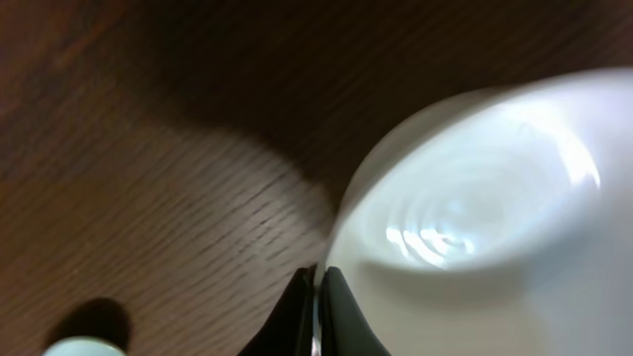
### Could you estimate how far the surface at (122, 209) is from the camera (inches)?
Maybe 4.8in.

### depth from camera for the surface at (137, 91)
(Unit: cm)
About 10.4cm.

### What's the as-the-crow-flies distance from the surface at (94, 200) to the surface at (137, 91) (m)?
The distance is about 0.047m.

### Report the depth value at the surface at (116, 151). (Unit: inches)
About 4.4in from the camera.

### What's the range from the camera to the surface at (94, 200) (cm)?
Looks like 11.9cm.

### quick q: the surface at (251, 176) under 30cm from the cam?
yes

